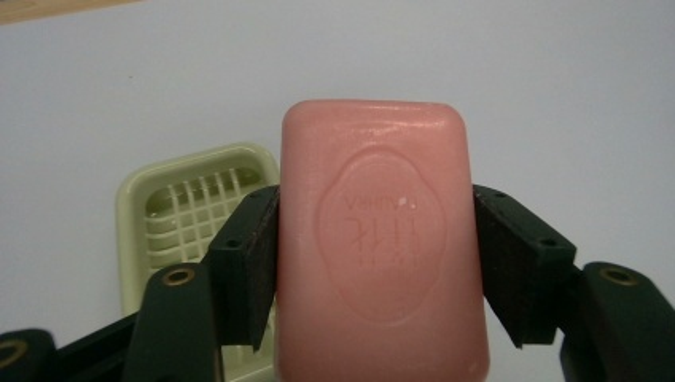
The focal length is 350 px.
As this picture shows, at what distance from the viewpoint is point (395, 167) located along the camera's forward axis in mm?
85

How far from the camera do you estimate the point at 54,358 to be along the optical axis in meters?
0.055

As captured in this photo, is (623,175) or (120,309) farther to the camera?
(623,175)

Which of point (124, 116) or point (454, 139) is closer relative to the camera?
point (454, 139)

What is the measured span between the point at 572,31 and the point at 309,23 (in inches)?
9.34

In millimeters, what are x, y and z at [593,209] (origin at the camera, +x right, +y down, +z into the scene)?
(168, 12, 226)

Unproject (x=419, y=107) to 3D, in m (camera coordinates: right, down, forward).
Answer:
(0.021, -0.022, 0.090)

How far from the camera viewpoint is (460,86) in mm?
271

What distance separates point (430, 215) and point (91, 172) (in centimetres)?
22.6

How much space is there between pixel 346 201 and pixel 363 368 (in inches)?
1.46

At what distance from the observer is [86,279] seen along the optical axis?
189 millimetres

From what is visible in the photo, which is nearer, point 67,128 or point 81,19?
point 67,128

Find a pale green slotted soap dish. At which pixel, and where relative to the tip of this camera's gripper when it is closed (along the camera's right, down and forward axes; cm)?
(185, 209), offset (-9.6, 0.3, 8.2)

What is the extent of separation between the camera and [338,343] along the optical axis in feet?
0.248

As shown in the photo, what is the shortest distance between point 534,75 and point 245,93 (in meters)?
0.232

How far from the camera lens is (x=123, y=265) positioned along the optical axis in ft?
0.533

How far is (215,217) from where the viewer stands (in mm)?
195

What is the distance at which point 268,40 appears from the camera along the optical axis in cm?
28.4
